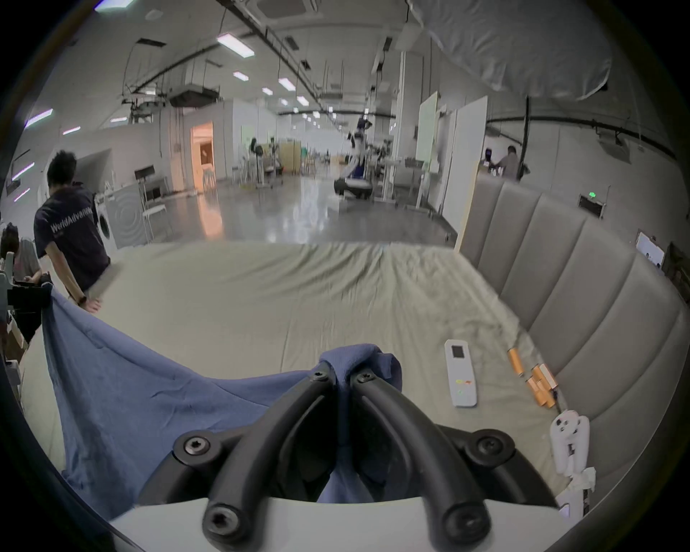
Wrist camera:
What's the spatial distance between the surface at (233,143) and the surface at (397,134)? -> About 4943 mm.
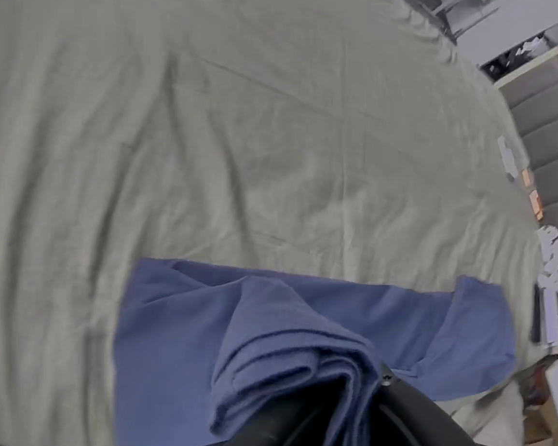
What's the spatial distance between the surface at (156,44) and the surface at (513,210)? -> About 751 mm.
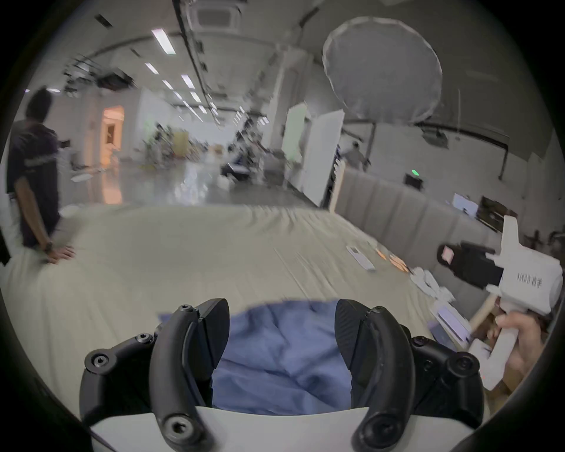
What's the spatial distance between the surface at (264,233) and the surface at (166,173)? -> About 4458 mm.
